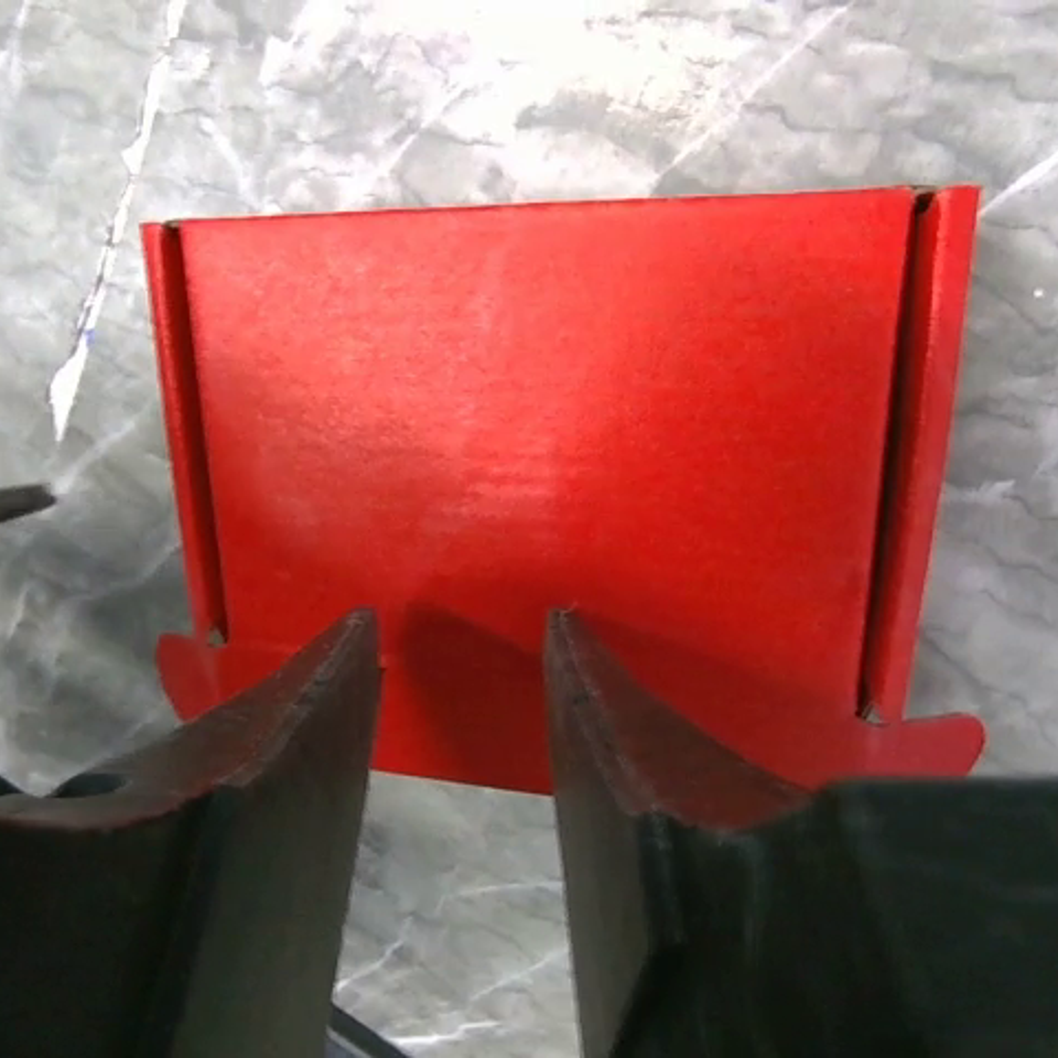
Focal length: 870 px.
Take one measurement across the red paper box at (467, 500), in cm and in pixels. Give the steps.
True span ≈ 13.0 cm
Edges: (180, 511), (940, 483)
Span in the image = sqrt((940 - 180)^2 + (511 - 483)^2) = 761 px
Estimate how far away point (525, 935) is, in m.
0.20
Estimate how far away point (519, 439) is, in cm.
14.1
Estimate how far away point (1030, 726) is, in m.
0.16
